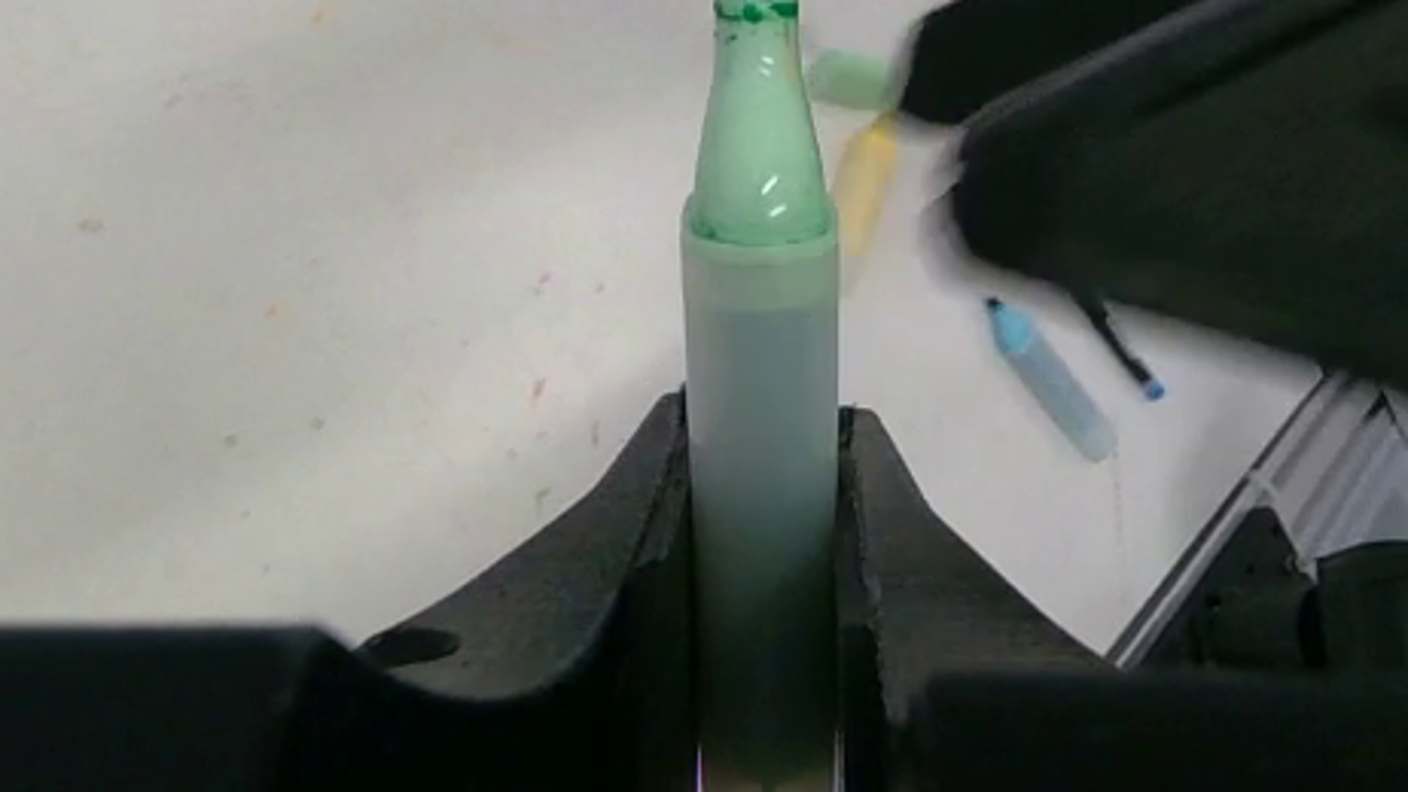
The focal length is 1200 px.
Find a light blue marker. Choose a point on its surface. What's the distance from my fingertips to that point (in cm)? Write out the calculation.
Where the fingertips would meet: pixel (783, 430), depth ≈ 14.9 cm
Light blue marker: pixel (1022, 342), depth ≈ 58.8 cm
Forward = object depth − fingertip depth = 58.8 − 14.9 = 43.9 cm
Right of the fingertips ≈ 10.0 cm
Down from the fingertips ≈ 0.9 cm
Straight-line distance = √(forward² + right² + down²) = √(43.9² + 10.0² + 0.9²) = 45.0 cm
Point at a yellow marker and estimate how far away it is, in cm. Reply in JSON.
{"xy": [867, 172], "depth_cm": 55.7}
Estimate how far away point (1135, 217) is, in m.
0.095
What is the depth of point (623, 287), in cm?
46.3
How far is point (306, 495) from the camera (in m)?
0.368
